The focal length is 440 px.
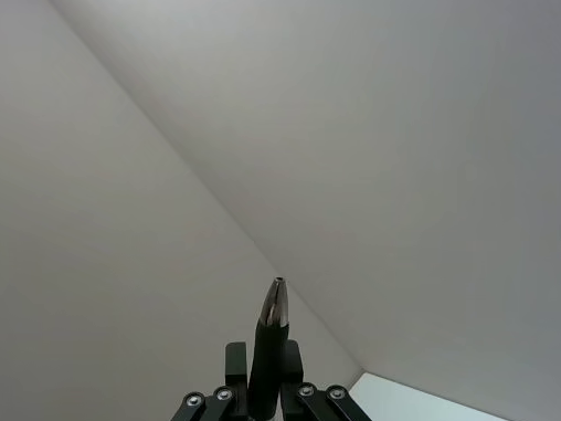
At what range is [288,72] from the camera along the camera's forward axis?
0.444 m

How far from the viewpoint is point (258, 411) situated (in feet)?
0.499

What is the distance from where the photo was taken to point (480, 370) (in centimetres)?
57.6

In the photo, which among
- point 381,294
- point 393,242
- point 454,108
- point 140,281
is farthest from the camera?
point 140,281

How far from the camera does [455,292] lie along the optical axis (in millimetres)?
494

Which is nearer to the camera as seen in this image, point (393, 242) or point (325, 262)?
point (393, 242)

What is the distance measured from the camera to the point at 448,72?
0.313 metres

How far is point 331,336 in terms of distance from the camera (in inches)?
36.98

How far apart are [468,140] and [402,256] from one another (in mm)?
215

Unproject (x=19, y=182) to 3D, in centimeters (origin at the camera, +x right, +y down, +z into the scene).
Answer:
(-45.8, -4.9, 73.2)

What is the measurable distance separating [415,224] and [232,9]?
0.949 ft

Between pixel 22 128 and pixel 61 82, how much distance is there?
4.54 inches

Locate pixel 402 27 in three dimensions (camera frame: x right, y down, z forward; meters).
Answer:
(0.086, -0.129, 0.315)

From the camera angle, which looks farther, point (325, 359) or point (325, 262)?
point (325, 359)

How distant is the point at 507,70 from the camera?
28.2 centimetres

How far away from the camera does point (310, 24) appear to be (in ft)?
1.240

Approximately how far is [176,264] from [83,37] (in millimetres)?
481

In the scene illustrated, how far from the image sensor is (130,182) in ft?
2.695

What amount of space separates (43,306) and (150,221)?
9.44 inches

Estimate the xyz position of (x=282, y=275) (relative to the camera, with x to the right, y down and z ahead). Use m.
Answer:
(0.003, 0.143, 0.952)

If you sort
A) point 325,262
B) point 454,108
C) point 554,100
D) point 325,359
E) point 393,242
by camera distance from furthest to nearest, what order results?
point 325,359 > point 325,262 > point 393,242 > point 454,108 > point 554,100

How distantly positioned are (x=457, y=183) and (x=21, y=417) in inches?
29.11

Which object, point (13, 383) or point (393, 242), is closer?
point (393, 242)
